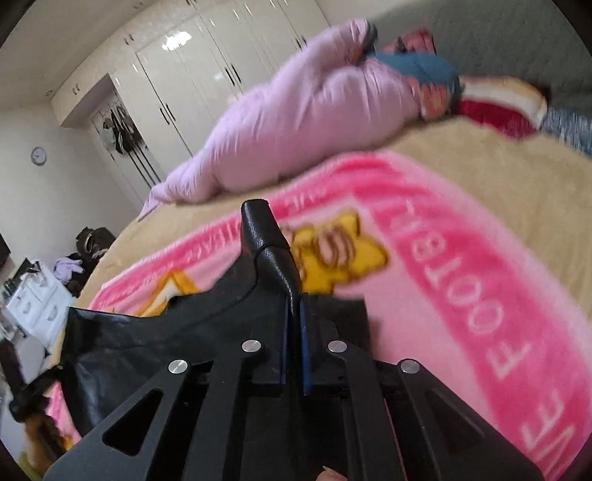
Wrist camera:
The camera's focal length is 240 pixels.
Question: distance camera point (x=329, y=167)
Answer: around 53.2 cm

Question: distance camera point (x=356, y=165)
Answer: around 49.3 cm

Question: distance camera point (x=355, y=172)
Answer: around 47.3 cm

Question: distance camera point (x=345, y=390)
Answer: around 6.3 cm

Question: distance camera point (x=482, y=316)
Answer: around 16.0 cm

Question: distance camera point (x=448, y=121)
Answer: around 57.5 cm

